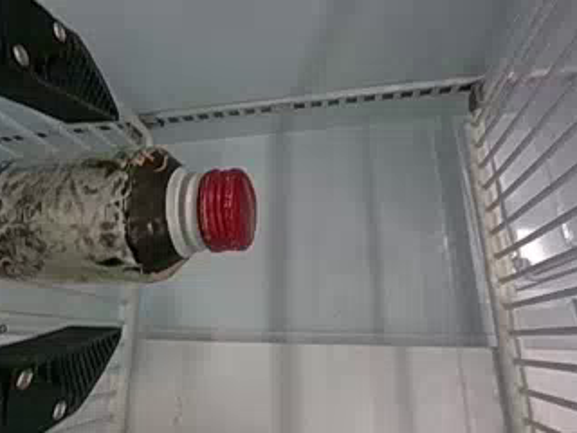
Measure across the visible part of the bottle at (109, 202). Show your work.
Actual span ≈ 5.4 cm
Edges: (108, 157), (111, 279)
Span in the image = √((111 − 108)² + (279 − 157)²) = 122 px
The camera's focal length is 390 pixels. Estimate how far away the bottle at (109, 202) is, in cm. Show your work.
Depth = focal length × actual span / span in the image = 390 × 5.4 / 122 = 17.3 cm
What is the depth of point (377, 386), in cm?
27.0
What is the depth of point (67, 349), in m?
0.128
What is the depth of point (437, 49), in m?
0.261
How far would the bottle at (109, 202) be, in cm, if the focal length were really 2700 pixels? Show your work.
Depth = focal length × actual span / span in the image = 2700 × 5.4 / 122 = 119.5 cm
